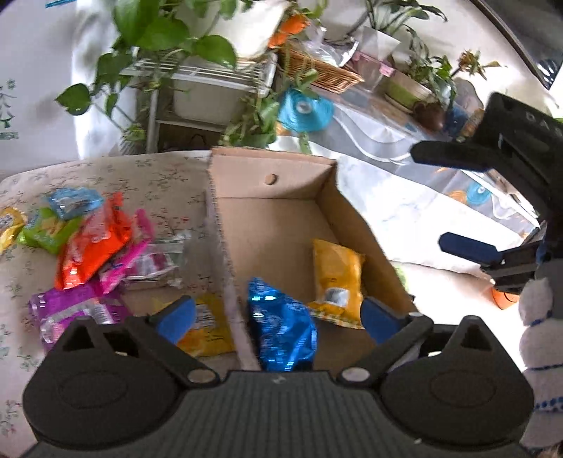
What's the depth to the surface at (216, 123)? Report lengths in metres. 0.611 m, roughly.
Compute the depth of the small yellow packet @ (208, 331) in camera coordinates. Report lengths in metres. The camera is 0.226 m from the small yellow packet @ (208, 331).
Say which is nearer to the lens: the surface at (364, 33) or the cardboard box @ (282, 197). The cardboard box @ (282, 197).
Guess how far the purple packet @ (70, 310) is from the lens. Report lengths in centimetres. It's roughly 17.3 cm from the lens.
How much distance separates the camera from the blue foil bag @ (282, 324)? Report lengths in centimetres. I'd say 19.3 cm.
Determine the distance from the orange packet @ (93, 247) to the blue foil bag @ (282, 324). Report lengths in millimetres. They're about 180 mm apart.
